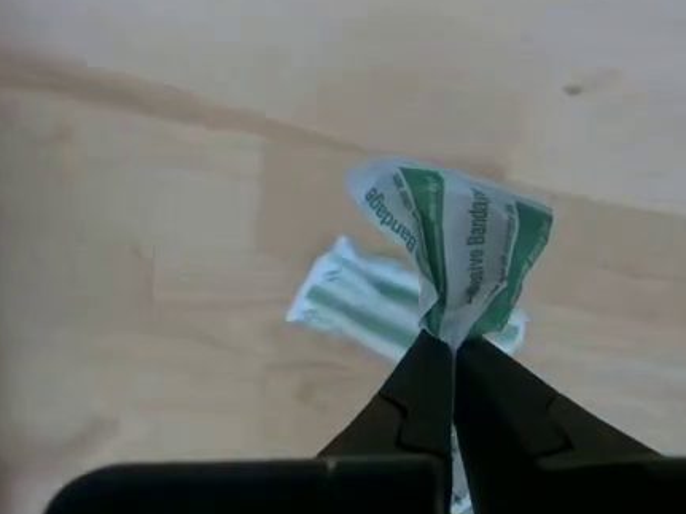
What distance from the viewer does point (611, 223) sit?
195 mm

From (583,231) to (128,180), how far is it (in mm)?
178

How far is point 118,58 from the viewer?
7.32 inches

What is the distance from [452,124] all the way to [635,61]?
6.8 centimetres

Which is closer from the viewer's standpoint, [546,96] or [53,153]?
[546,96]

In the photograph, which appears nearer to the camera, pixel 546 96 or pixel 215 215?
pixel 546 96

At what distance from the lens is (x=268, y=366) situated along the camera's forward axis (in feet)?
0.76

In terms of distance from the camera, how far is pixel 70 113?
19.5cm

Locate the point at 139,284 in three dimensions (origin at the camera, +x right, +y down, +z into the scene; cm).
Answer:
(-8.2, 1.1, 21.9)

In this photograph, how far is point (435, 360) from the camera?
8.6cm

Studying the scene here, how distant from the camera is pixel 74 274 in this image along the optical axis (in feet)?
0.72

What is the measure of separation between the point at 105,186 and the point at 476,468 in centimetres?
17.7

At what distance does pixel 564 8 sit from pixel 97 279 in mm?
205

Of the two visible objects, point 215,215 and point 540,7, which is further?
point 215,215

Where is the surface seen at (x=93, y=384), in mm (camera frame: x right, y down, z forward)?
(-110, 57, 241)

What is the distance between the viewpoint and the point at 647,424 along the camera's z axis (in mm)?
232

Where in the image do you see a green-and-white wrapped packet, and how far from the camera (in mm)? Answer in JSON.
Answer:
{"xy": [460, 244], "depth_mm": 97}

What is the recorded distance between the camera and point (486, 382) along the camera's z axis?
0.08m
